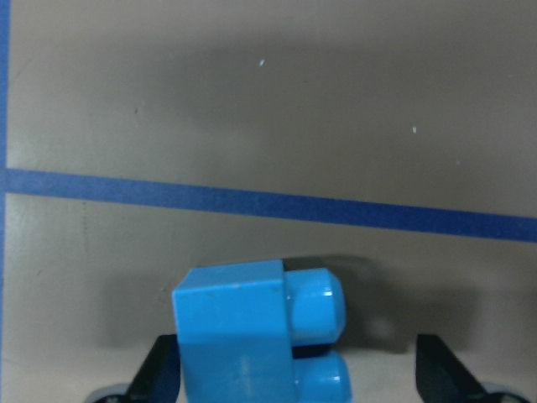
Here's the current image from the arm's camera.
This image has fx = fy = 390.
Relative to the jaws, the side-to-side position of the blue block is 2cm to the left.
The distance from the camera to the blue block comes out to 13cm.
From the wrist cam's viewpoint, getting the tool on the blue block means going up.
